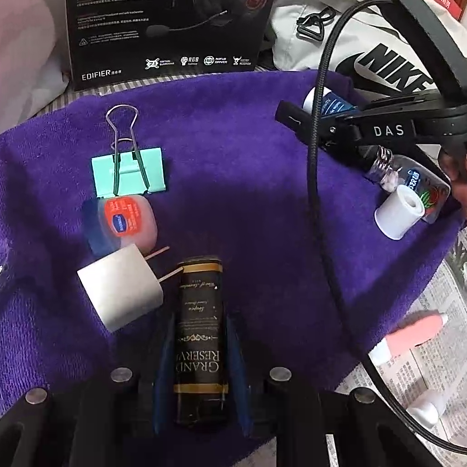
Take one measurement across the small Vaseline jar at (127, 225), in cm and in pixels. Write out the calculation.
Physical size ≈ 3.6 cm
Endpoints: (82, 229), (156, 223)
Size in pixels = √((156 − 82)² + (229 − 223)²) = 74 px
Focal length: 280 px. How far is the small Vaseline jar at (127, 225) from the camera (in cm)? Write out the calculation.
Distance = focal length × physical size / size in pixels = 280 × 3.6 / 74 = 13.6 cm
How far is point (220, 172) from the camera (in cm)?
17.9
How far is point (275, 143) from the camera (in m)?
0.204
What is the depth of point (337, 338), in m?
0.131
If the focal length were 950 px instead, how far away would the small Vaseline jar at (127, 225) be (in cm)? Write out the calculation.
Distance = focal length × physical size / size in pixels = 950 × 3.6 / 74 = 46.2 cm
